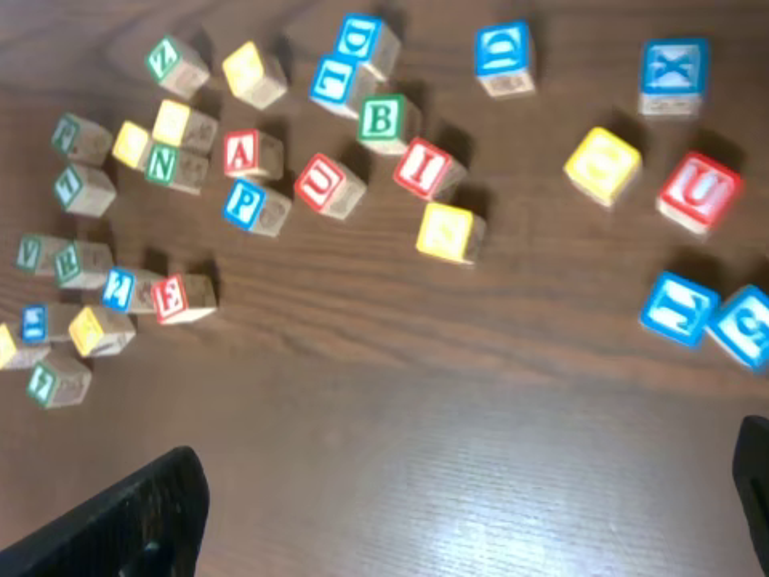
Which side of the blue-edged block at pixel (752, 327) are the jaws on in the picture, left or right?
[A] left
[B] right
[A]
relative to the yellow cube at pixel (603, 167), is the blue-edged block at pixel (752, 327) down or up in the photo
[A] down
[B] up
[A]
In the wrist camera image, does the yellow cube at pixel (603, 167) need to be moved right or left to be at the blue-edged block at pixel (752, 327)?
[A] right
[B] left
[A]
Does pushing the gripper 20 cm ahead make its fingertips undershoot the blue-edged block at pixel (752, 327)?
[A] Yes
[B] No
[B]
